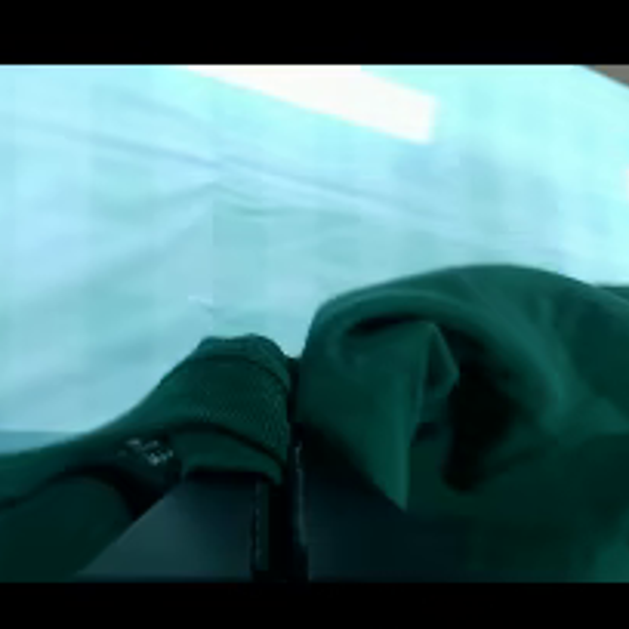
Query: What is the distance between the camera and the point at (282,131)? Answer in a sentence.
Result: Along the camera's viewing axis, the point at (282,131) is 50.6 cm out.
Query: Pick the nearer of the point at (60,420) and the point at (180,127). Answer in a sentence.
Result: When the point at (60,420) and the point at (180,127) are compared by distance to the camera, the closer is the point at (60,420).
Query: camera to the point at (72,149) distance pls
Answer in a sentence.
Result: The camera is separated from the point at (72,149) by 40.8 cm.
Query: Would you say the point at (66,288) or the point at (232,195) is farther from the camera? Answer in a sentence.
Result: Between the point at (66,288) and the point at (232,195), the more distant from the lens is the point at (232,195).
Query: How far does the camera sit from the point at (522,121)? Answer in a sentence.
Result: The distance from the camera to the point at (522,121) is 64.9 cm.
